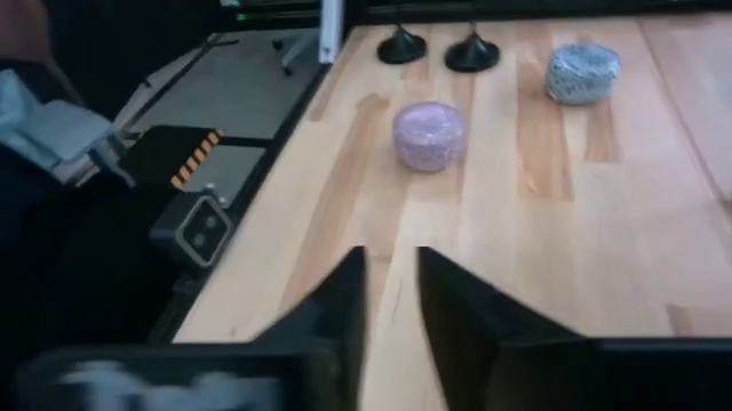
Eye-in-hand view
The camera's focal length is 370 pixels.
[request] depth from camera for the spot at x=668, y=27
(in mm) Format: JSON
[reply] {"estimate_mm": 443}
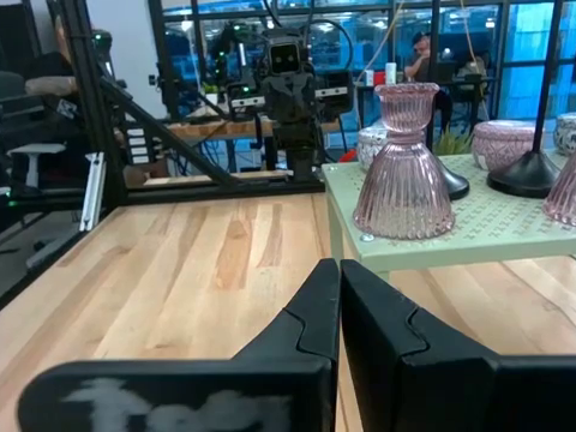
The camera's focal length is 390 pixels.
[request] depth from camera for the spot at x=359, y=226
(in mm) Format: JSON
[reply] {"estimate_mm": 260}
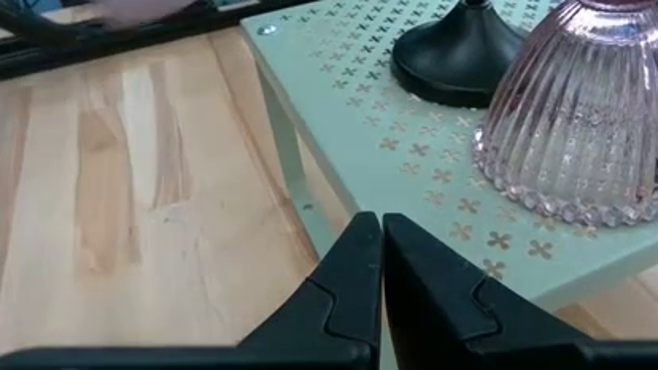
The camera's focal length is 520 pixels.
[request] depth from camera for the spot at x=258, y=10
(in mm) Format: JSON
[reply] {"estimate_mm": 610}
